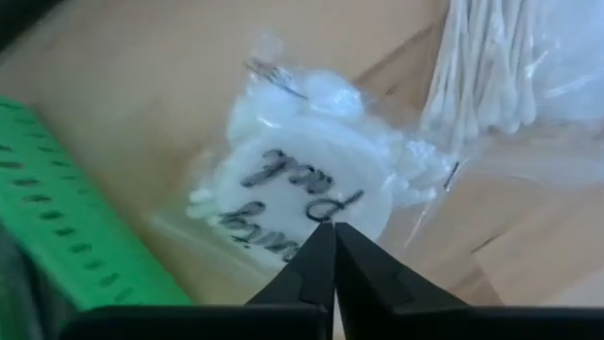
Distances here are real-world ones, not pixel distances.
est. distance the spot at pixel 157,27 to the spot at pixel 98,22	1 inch
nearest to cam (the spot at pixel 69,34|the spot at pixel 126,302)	the spot at pixel 126,302
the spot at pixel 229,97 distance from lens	6 inches
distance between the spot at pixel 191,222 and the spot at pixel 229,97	2 inches
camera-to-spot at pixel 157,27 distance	5 inches
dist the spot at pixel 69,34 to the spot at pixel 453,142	6 inches
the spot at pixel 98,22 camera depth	6 inches
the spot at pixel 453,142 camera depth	5 inches
